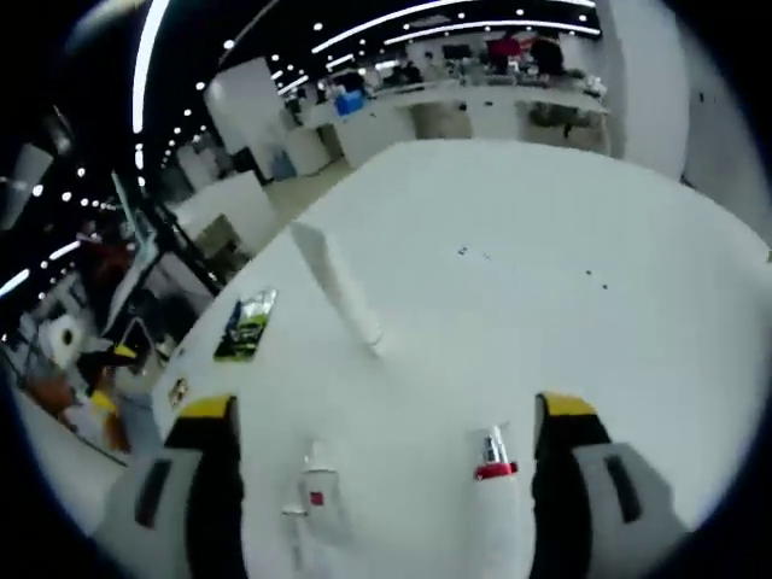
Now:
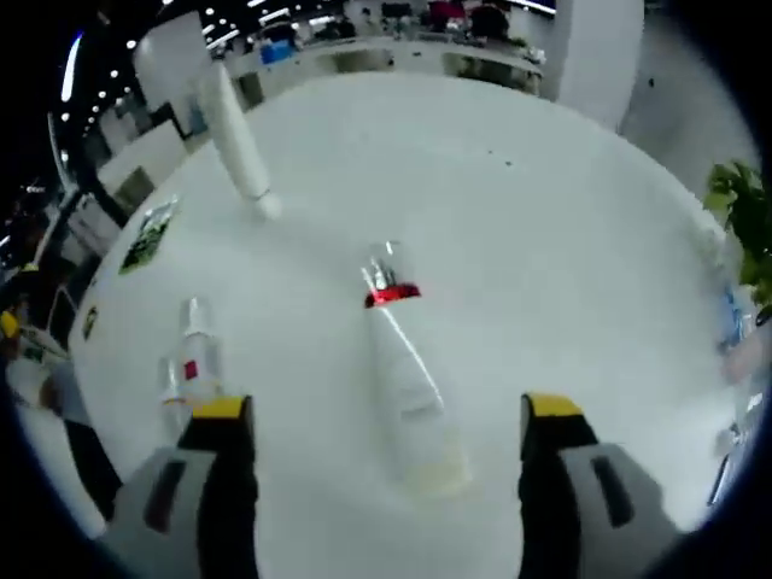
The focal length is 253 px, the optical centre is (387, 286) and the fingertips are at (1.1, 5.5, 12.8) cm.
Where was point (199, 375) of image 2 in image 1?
[326, 504]
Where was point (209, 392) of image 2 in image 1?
[335, 517]
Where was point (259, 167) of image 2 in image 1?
[370, 319]
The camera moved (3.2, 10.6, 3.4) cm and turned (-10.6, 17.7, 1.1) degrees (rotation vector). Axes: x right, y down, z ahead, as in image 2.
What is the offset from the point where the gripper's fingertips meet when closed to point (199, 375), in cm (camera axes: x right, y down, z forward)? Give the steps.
Match in image 1: (326, 504)
Lens distortion: too large to triangulate
Estimated depth ≈ 13.7 cm
Right of the camera ≈ -13.6 cm
Down from the camera ≈ 6.5 cm
From the fingertips = (right, down, depth) - fingertips = (-13.6, 6.5, 13.7) - (1.1, 5.5, 12.8) = (-14.7, 1.0, 0.9) cm
Would closing now pinch that exact spot? no
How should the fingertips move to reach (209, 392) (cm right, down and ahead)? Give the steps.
Match in image 1: (335, 517)
Lens distortion: too large to triangulate
Estimated depth ≈ 13.5 cm
Right of the camera ≈ -12.7 cm
Down from the camera ≈ 7.5 cm
From the fingertips = (right, down, depth) - fingertips = (-12.7, 7.5, 13.5) - (1.1, 5.5, 12.8) = (-13.8, 2.0, 0.7) cm
Would closing now pinch that exact spot? no
